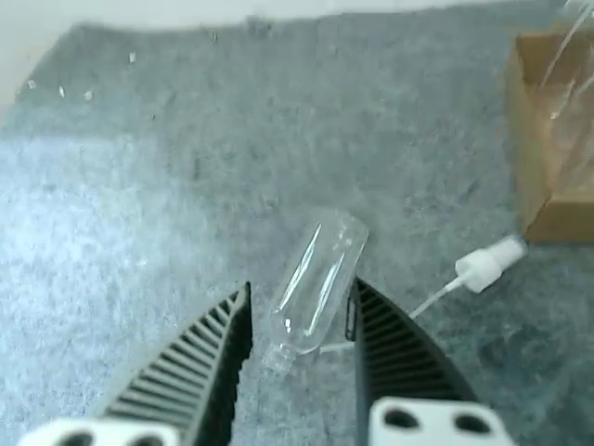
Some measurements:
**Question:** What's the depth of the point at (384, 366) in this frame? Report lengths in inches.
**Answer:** Close to 3.6 inches.

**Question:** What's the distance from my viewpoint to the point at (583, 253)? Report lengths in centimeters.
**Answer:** The camera is 27.9 centimeters from the point at (583, 253).

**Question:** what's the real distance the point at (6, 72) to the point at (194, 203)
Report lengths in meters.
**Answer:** Estimated: 0.449 meters.

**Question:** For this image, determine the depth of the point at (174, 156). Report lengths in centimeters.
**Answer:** Estimated at 41.6 centimeters.

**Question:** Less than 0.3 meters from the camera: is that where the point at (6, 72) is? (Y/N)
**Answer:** N

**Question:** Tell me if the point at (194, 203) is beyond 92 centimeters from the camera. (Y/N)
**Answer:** N

